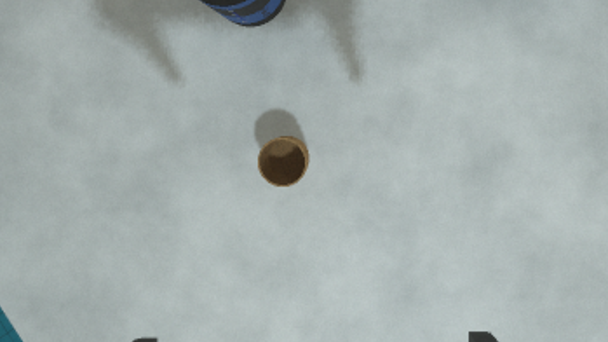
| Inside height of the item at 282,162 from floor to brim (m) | 0.028 |
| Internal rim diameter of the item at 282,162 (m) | 0.028 |
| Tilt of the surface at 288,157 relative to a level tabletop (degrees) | 0 |
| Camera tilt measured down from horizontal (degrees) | 80 |
